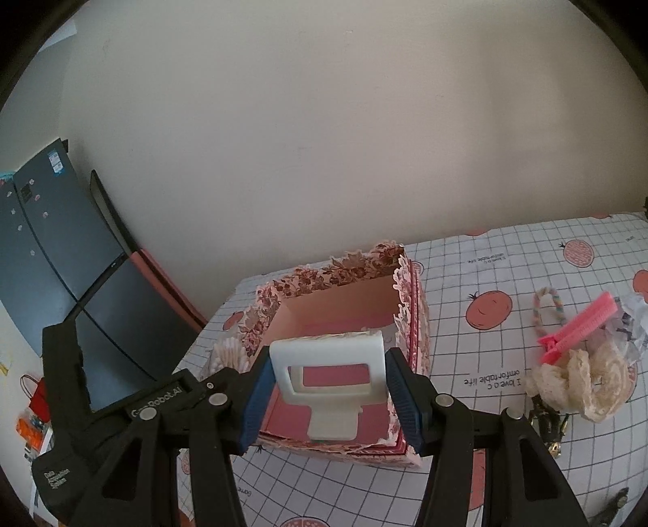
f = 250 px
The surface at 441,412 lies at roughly 67 mm from the camera.
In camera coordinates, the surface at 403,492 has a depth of 172 mm.
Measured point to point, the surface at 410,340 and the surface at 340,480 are 174 mm apart.
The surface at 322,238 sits 653 mm from the camera.
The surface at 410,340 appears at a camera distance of 213 mm.
